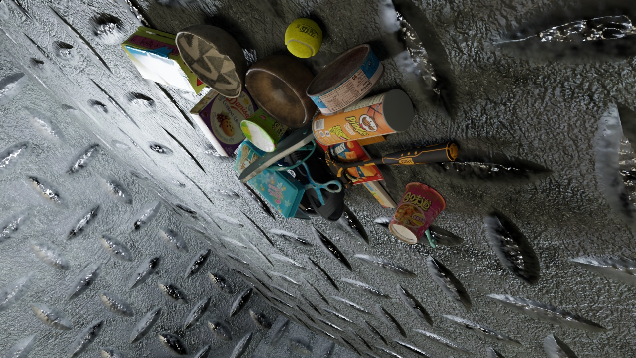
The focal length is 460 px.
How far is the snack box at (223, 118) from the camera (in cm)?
111.6
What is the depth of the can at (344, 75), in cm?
76.0
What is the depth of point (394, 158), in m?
0.91
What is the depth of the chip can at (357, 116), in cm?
87.3
